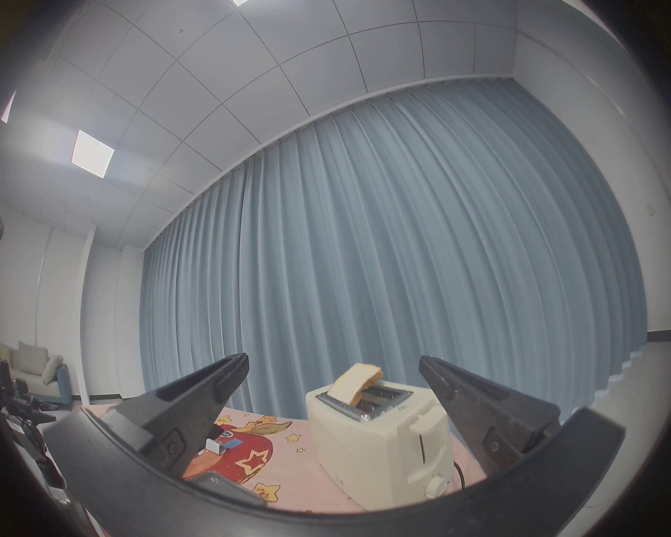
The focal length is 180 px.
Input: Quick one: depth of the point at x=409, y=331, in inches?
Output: 32.5 in
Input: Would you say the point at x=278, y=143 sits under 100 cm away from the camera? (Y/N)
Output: N
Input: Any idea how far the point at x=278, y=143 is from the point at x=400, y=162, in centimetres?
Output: 127.9 cm
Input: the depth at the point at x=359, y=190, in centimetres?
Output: 107.5 cm
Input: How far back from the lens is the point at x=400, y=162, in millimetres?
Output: 1036 mm
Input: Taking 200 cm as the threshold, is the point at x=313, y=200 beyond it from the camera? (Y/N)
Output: N
